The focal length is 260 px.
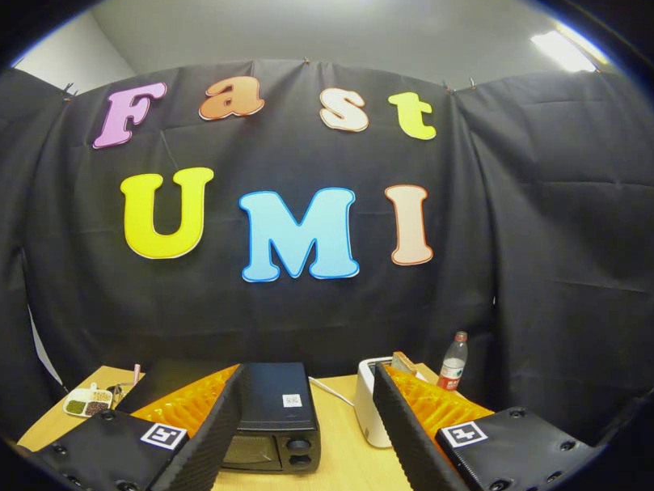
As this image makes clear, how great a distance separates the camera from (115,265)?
1.977 ft

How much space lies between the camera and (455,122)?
86.0cm

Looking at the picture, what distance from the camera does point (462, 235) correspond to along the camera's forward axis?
2.730 ft

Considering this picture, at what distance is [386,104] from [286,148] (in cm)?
44.2

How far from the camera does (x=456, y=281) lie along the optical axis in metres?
0.826

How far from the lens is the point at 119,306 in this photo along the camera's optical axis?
60.0 centimetres

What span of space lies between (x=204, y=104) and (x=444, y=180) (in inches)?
34.63

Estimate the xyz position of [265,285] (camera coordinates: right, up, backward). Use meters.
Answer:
(-0.173, -0.127, -0.714)

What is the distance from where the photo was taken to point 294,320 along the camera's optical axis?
729 millimetres

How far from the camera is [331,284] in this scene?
0.757 m

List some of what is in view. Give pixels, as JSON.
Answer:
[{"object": "small divided dish", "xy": [87, 404]}, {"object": "red label", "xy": [449, 383]}, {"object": "white pop-up toaster", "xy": [370, 411]}, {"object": "black toaster oven", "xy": [272, 418]}, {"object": "wooden table", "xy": [333, 483]}]

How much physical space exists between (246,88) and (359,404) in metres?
1.093

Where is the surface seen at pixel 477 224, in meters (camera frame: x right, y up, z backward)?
(0.538, 0.094, -0.818)

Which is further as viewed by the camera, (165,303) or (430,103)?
(430,103)

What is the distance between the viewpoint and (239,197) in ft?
2.302

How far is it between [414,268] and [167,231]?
77.7cm
